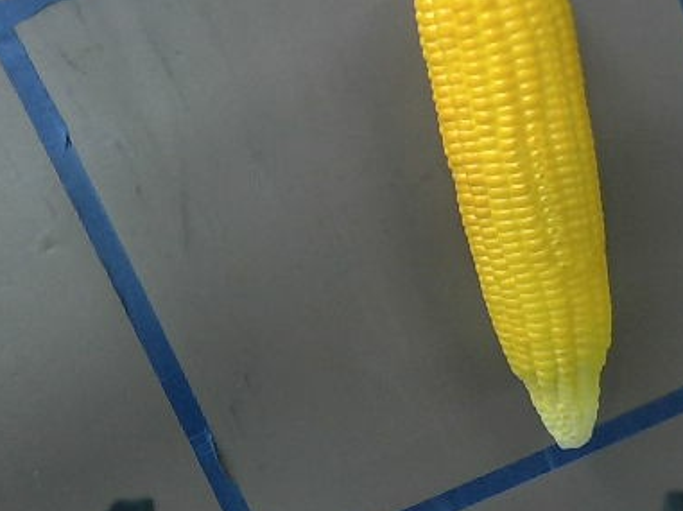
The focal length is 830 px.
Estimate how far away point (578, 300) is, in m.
0.281
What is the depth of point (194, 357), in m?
0.320
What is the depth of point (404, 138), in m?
0.313
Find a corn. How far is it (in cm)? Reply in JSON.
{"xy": [495, 13], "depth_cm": 26.4}
